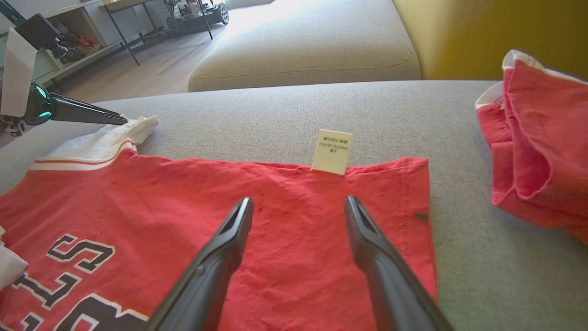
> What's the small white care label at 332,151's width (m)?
Probably around 0.026 metres.
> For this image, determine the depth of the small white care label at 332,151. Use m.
Depth: 0.173 metres.
